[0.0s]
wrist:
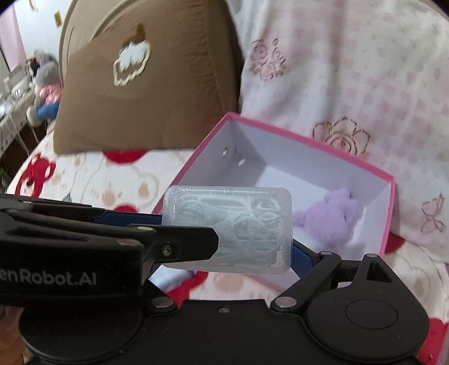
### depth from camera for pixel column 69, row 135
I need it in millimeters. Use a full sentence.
Pixel column 69, row 135 appears at a camera distance of 513 mm.

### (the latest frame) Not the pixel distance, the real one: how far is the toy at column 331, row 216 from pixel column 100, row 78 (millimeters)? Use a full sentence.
Taking depth into account, the toy at column 331, row 216 and pixel column 100, row 78 are 619 mm apart.

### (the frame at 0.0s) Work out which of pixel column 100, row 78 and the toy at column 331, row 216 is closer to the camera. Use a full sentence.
Depth-wise, of pixel column 100, row 78 and the toy at column 331, row 216, the nearer is the toy at column 331, row 216.

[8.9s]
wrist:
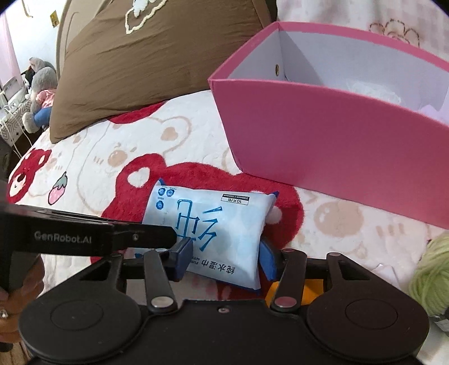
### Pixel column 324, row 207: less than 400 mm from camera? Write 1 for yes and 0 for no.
1

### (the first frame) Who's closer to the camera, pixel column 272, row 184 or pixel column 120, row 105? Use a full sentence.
Checking pixel column 272, row 184 against pixel column 120, row 105, the one with less depth is pixel column 272, row 184.

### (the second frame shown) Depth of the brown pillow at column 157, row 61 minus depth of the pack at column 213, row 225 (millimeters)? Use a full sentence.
The additional distance from the camera to the brown pillow at column 157, row 61, beyond the pack at column 213, row 225, is 164 mm.

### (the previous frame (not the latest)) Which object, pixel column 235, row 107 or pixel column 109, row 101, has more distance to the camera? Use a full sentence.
Of pixel column 235, row 107 and pixel column 109, row 101, the camera is farther from pixel column 109, row 101.

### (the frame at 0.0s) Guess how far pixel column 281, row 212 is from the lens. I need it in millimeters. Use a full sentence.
The photo places pixel column 281, row 212 at a depth of 130 mm.

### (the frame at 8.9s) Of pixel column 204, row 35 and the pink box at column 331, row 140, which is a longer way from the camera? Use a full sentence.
Measured from the camera, the farther of pixel column 204, row 35 and the pink box at column 331, row 140 is pixel column 204, row 35.

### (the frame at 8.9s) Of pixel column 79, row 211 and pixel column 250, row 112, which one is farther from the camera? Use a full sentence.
Between pixel column 250, row 112 and pixel column 79, row 211, the one lying at greater depth is pixel column 79, row 211.

